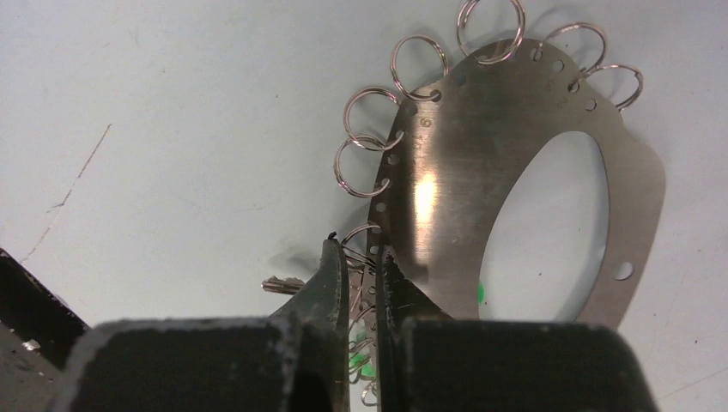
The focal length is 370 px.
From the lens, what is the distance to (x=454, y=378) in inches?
1.22

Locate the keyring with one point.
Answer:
(400, 136)

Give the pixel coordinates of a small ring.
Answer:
[360,227]

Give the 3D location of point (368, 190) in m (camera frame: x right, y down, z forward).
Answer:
(0.001, -0.007, 0.150)

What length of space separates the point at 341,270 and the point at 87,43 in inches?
4.61

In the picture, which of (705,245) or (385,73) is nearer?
(385,73)

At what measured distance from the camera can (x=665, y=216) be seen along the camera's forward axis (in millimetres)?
161

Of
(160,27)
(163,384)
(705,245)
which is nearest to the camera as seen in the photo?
(163,384)

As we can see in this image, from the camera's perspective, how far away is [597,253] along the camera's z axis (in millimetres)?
167

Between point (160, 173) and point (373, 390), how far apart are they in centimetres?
12.4

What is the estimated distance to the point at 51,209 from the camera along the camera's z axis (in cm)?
14.7

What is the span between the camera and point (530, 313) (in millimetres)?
177

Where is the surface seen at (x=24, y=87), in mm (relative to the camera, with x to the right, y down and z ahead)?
(-122, -42, 130)

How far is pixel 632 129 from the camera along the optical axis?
14.6 centimetres

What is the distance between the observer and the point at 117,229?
0.151 meters

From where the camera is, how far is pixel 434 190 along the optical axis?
14.9 centimetres

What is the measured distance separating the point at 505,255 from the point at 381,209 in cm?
6.1

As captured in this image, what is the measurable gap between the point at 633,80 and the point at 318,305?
144 mm

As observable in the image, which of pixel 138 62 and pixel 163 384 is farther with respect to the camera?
pixel 138 62
